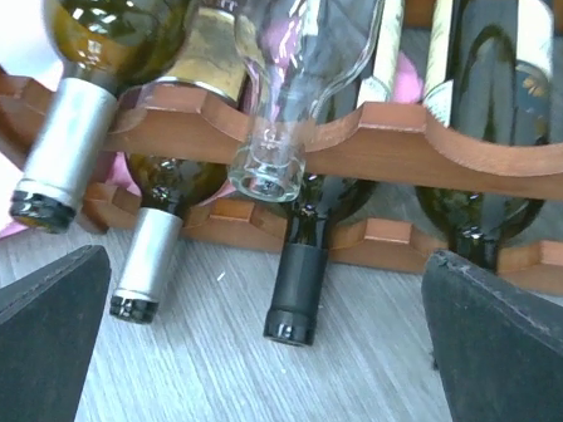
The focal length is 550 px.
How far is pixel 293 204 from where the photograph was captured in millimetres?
330

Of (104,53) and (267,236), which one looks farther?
(267,236)

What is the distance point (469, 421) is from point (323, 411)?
0.701 ft

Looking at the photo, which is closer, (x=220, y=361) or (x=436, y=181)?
(x=436, y=181)

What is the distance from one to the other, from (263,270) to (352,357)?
0.265ft

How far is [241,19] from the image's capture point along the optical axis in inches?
9.88

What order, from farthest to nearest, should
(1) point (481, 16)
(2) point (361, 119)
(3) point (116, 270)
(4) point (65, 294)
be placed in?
1. (3) point (116, 270)
2. (1) point (481, 16)
3. (2) point (361, 119)
4. (4) point (65, 294)

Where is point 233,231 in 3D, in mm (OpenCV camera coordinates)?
(-31, 13, 351)

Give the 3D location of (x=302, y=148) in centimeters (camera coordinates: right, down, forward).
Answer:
(0.9, -2.7, 23.3)

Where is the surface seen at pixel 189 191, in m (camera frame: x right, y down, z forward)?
(-0.059, -0.013, 0.346)

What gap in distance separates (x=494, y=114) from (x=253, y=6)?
14.9cm

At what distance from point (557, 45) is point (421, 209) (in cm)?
18.9

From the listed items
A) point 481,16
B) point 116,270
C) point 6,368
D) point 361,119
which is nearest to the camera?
point 6,368

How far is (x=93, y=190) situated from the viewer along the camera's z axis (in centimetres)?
36.2

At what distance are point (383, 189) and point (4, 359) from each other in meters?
0.299

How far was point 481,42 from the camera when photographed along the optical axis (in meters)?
0.322

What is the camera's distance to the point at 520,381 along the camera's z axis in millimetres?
93

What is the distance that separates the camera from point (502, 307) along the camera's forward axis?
101mm

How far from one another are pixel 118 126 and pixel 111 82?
2.1cm

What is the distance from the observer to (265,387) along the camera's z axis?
0.330 metres

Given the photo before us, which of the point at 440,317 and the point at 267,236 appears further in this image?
the point at 267,236

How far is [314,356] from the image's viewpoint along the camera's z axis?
33.4 centimetres

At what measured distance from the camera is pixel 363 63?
25.3 centimetres
